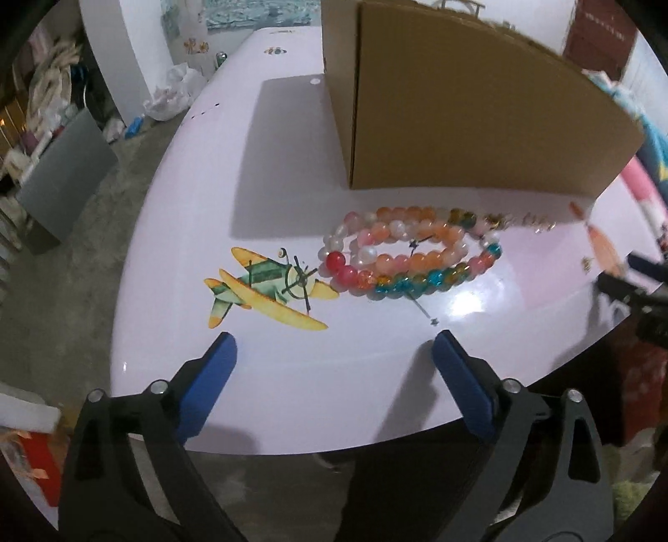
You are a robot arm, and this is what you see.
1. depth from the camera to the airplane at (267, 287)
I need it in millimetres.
128
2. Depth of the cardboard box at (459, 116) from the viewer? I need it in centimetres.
11
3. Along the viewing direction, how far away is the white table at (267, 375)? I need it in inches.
4
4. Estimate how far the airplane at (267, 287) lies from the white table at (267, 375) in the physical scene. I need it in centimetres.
4
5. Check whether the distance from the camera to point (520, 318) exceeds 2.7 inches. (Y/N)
Y
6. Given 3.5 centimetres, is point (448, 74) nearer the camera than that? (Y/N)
N
